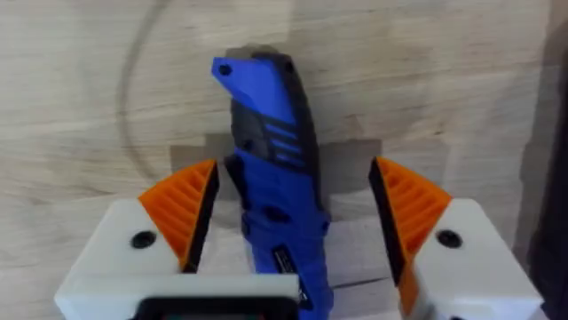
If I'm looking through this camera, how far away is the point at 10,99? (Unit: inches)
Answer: Around 7.7 in
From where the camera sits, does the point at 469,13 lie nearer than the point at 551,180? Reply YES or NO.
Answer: YES
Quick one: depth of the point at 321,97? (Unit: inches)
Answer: Around 8.2 in
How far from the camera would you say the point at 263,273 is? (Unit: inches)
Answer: Around 8.1 in
